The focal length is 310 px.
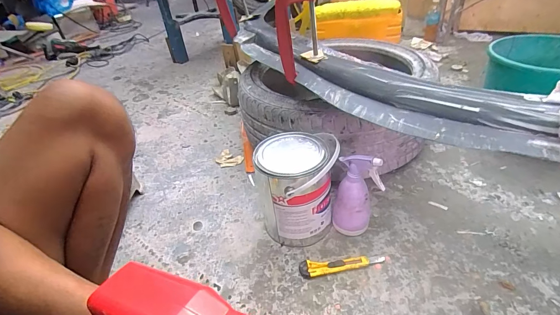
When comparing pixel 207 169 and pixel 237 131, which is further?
pixel 237 131

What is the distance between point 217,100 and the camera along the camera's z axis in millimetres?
1395

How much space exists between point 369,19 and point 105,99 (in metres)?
1.298

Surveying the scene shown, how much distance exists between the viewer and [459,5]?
1.657m

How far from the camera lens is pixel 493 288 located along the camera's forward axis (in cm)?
59.3

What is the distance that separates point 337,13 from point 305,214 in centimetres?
108.6

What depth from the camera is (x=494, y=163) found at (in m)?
0.875

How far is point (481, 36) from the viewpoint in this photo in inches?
67.82

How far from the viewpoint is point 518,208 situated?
74.0 centimetres

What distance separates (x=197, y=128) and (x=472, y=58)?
127.0cm

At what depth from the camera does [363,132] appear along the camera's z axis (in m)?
0.759

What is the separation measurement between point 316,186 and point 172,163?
2.001 ft

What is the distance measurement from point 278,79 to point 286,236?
1.741 ft

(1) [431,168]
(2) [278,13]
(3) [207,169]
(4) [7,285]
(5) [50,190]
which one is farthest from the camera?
(3) [207,169]

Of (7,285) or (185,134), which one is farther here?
(185,134)

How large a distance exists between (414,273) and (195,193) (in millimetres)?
597

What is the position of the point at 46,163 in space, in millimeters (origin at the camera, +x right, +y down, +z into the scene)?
(-277, 7, 372)

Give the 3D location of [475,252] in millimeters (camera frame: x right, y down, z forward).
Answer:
(411, 199, 657)

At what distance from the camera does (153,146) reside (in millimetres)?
1151

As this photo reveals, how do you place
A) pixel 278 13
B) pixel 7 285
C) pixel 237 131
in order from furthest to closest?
pixel 237 131 → pixel 278 13 → pixel 7 285

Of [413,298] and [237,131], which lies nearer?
[413,298]

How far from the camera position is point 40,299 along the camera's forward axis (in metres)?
0.292

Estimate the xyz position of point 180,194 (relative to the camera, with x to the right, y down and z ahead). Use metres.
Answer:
(-0.288, 0.108, 0.901)
